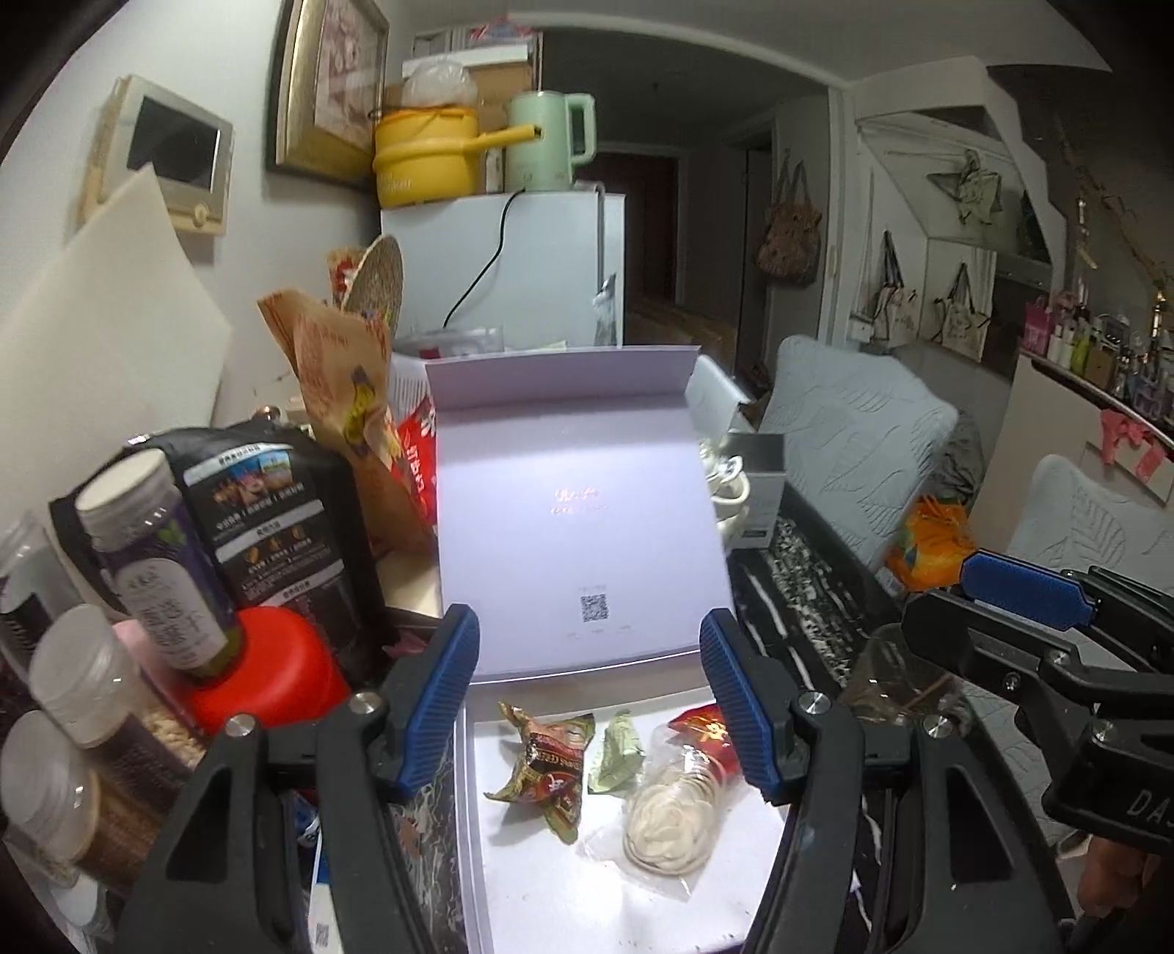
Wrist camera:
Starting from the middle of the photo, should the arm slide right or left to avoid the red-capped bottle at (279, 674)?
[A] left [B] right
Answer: [B] right
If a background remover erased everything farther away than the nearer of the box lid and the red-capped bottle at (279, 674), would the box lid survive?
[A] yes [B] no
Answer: [B] no
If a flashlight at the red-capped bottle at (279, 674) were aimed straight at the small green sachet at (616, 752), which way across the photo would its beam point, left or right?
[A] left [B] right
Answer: [B] right
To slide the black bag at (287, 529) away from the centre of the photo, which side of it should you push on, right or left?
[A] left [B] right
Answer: [B] right
